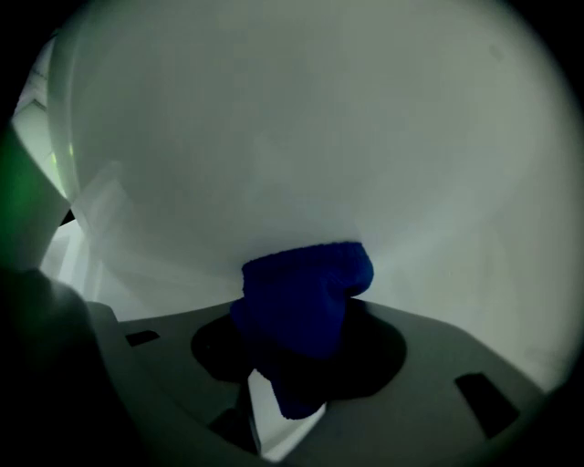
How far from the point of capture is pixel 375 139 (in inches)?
2.08

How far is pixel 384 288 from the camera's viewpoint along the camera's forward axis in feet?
0.305

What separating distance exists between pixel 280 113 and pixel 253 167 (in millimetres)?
25

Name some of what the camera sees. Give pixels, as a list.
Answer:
- dark blue cloth (306, 293)
- white inner wall (301, 138)

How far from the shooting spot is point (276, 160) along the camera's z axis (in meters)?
0.054

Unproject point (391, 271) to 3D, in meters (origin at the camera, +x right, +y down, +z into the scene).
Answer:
(0.074, 0.031, 0.091)

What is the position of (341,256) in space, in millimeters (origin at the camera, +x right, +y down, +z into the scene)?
(35, 19, 98)

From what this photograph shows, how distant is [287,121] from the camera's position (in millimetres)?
47

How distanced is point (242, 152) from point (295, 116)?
2.6cm

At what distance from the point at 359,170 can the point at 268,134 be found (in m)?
0.045

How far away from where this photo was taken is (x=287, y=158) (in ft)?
0.179

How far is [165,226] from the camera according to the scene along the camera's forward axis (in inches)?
2.36

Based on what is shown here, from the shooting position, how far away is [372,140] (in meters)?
0.053

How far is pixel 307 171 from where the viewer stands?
5.8 cm
